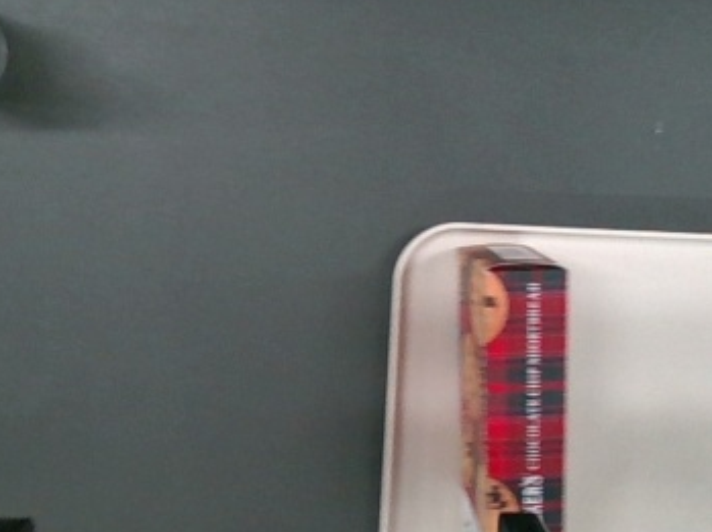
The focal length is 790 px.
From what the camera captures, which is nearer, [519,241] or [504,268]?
[504,268]

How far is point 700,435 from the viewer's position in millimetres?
478

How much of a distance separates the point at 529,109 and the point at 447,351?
0.478 ft

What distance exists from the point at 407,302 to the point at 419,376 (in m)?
0.044

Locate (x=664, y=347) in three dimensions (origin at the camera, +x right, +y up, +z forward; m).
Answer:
(0.180, -0.048, 0.470)

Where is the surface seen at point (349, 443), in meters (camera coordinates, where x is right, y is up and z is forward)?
(-0.004, -0.106, 0.474)

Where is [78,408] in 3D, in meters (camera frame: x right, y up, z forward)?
(-0.166, -0.086, 0.466)

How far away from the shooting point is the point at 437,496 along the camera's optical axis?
475mm

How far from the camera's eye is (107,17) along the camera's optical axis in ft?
1.437

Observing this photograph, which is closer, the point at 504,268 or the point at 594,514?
the point at 504,268

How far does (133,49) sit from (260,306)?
0.163 metres

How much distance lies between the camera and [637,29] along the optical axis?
17.64 inches

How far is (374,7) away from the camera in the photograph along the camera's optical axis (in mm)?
442

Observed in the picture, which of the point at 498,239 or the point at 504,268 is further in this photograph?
the point at 498,239

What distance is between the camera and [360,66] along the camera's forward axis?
17.55 inches

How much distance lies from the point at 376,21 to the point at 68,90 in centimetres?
17.9

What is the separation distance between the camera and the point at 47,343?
1.508ft

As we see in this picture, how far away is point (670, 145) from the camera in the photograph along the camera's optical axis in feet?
1.500

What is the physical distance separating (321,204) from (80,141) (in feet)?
0.467

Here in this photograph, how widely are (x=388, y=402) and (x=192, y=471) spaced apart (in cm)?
12.7

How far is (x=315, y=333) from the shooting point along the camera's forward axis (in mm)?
466
